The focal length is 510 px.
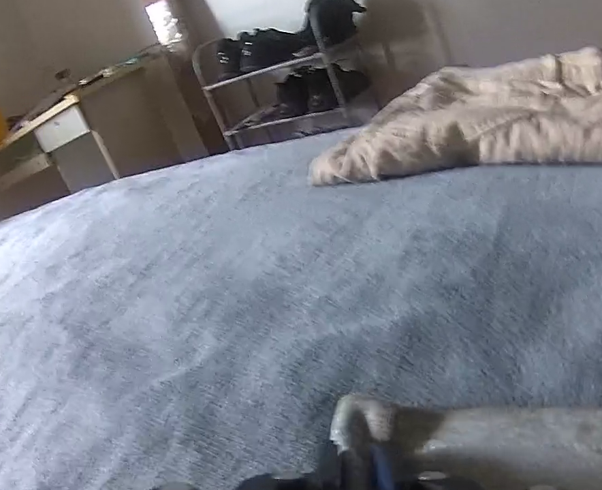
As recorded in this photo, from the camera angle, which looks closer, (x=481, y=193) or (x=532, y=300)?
(x=532, y=300)

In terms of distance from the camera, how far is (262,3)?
1537mm

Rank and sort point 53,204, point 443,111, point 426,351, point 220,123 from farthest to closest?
1. point 220,123
2. point 53,204
3. point 443,111
4. point 426,351

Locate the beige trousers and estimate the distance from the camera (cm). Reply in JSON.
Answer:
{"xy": [492, 120], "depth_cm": 32.4}

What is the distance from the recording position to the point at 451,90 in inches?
17.90

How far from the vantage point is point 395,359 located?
7.79 inches

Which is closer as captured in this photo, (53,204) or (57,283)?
(57,283)

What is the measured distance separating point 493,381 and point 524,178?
17.0 cm

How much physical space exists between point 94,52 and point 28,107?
400mm

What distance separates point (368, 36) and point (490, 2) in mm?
383

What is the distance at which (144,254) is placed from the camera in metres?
0.43

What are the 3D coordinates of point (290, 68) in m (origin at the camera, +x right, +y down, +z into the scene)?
(-0.038, -0.516, 1.423)

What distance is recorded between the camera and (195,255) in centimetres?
37.8

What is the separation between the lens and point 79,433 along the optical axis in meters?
0.24

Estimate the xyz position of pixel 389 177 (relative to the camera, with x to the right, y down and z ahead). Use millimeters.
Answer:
(65, -51, 371)

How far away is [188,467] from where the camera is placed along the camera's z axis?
19.1cm

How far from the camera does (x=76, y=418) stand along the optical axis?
25.4 cm

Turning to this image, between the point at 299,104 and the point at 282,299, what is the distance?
1270 millimetres

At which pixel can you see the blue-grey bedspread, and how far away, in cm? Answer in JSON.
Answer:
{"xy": [349, 290], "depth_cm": 25.5}
